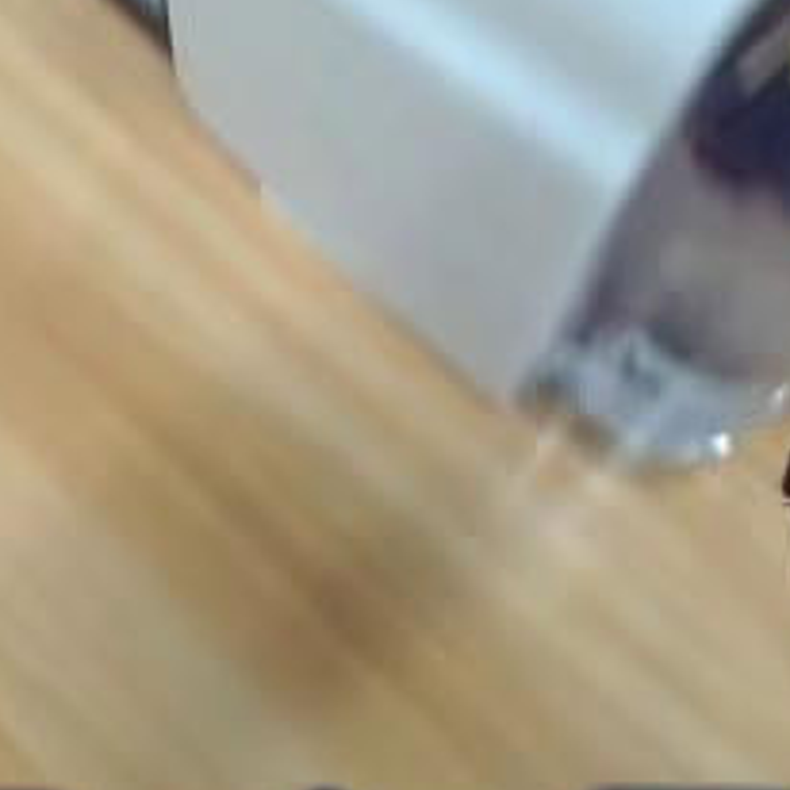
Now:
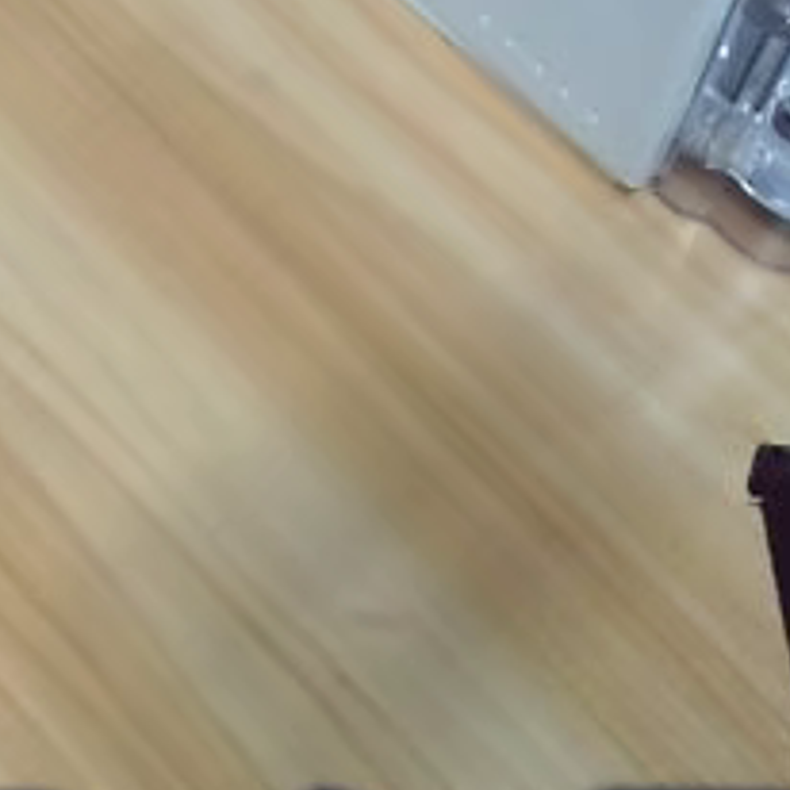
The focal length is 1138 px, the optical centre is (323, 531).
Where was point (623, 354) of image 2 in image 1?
[495, 561]
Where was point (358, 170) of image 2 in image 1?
[254, 390]
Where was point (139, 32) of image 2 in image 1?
[47, 258]
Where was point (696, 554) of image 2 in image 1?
[564, 745]
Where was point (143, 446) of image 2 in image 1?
[61, 659]
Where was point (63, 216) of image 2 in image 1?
out of view
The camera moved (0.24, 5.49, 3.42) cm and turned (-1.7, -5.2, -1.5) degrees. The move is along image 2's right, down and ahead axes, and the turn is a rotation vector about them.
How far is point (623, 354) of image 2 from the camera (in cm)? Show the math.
Match in image 1: (495, 561)
Lens distortion: small
Corrected for the turn = (495, 561) rotated by (1.7, 5.2, 1.5) degrees = (602, 533)
Shift in y = 533 − 354 = 179 px
Pixels from centre = 533 − 531 = 2 px
Depth = (focal length × move down − pixels from centre × move ahead) ÷ shift = (1138 × 5.49 − 2 × 3.42) ÷ 179 = (6247.62 − 6.84) ÷ 179 = 6240.78 ÷ 179 = 34.9 cm
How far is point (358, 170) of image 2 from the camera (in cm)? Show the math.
Match in image 1: (254, 390)
Lens distortion: small
Corrected for the turn = (254, 390) rotated by (1.7, 5.2, 1.5) degrees = (361, 355)
Shift in y = 355 − 170 = 185 px
Pixels from centre = 355 − 531 = -176 px
Depth = (focal length × move down − pixels from centre × move ahead) ÷ shift = (1138 × 5.49 − (-176) × 3.42) ÷ 185 = (6247.62 − (-601.92)) ÷ 185 = 6849.54 ÷ 185 = 37.0 cm
